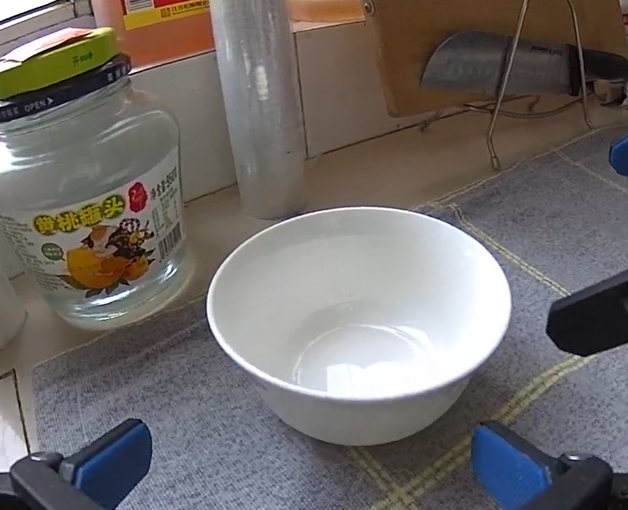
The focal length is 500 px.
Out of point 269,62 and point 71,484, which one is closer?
point 71,484

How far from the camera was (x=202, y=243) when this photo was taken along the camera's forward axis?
31.9 cm

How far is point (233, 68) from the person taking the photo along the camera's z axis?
0.929 ft

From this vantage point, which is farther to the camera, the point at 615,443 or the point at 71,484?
the point at 615,443

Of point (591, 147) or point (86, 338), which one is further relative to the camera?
point (591, 147)

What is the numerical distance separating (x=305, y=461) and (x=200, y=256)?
0.542ft

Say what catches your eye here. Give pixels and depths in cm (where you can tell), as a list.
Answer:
- film roll (258, 56)
- white bowl (360, 325): 22.9 cm
- glass jar (86, 211)
- grey mat (621, 231): 29.1 cm

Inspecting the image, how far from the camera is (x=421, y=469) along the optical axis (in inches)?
6.75

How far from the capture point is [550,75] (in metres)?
0.380

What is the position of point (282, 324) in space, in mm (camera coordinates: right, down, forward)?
(-14, 30, 214)

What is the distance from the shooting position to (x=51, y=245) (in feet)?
0.714

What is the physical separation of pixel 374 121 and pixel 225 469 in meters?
0.335

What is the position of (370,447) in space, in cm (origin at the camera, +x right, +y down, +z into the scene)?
(2.2, 7.4, 18.2)

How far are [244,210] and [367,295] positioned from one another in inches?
5.78

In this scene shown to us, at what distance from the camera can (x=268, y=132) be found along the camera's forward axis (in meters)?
0.307

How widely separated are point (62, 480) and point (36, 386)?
0.169 metres

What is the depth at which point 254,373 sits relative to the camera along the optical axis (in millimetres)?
149

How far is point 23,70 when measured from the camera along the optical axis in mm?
185
